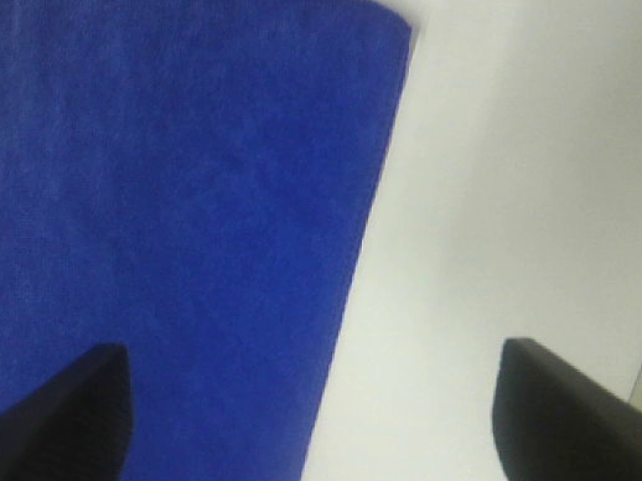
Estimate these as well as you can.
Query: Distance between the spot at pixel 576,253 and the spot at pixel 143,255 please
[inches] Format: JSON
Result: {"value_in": 7.6}
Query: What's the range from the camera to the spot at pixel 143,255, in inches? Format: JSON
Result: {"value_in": 11.4}
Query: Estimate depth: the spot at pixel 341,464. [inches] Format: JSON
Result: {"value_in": 11.6}
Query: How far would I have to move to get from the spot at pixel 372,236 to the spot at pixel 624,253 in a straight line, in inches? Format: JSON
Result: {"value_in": 4.1}
